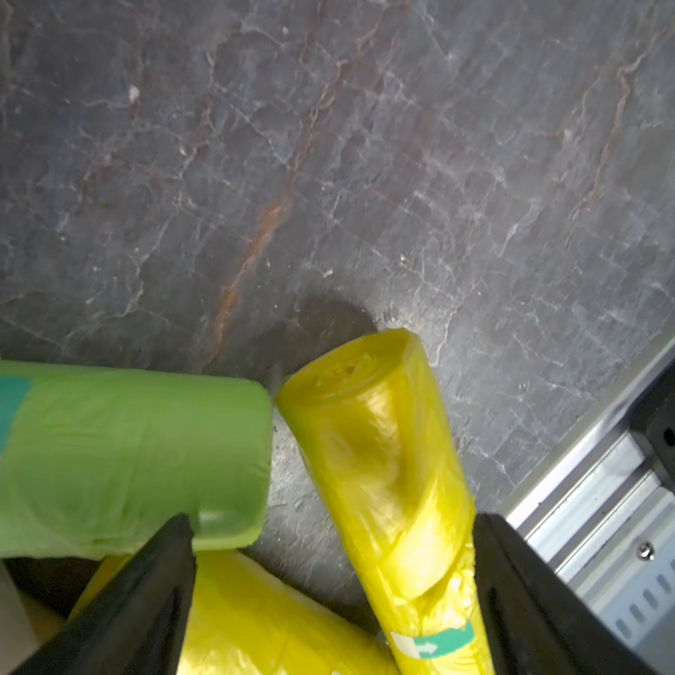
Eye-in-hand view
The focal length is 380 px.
Lateral offset direction of the yellow roll at (380, 445) relative to the TCP: left or right? Reply in plain English. Answer: Should be right.
In the wrist-mounted camera's frame, is an up or a down shift needed to point at the yellow roll at (380, 445)? Reply in plain English. Answer: Camera frame says up.
From the tips of the fingers, how far forward along the approach axis is the yellow roll at (380, 445)? Reply in plain English. Answer: 20 millimeters along the approach axis.
